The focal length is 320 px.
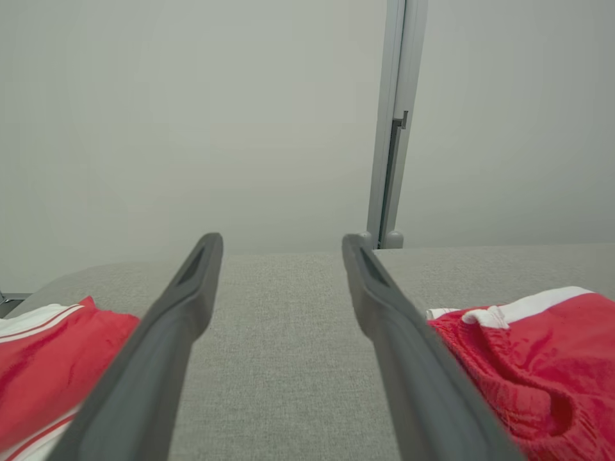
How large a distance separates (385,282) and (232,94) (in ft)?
1.889

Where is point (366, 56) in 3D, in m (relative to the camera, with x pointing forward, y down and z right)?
(0.553, -0.311, 0.106)

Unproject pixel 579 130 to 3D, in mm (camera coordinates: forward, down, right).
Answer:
(626, -199, 543)

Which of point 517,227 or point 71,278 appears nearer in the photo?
point 71,278

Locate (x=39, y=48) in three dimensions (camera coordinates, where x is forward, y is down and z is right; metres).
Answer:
(0.514, -0.330, -0.484)

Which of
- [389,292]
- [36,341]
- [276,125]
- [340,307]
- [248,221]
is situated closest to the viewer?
[389,292]

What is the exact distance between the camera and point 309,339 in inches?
10.53

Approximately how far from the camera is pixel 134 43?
523 millimetres

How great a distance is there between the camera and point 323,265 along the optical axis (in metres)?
0.382

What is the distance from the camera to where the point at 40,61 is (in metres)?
0.524

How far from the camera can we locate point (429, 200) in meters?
0.688

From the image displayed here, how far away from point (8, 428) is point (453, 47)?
72.3 centimetres

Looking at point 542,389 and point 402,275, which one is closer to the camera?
point 542,389

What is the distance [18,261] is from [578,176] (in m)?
1.297

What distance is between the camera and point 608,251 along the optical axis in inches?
16.27

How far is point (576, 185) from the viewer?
0.681m

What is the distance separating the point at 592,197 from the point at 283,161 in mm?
681

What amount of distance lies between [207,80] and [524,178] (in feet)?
2.195

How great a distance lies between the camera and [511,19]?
534 mm

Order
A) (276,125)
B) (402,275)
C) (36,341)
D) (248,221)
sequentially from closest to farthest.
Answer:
1. (36,341)
2. (402,275)
3. (276,125)
4. (248,221)

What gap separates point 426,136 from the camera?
2.049ft

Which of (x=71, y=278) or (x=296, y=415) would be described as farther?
(x=71, y=278)

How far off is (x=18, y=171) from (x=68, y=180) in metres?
0.108
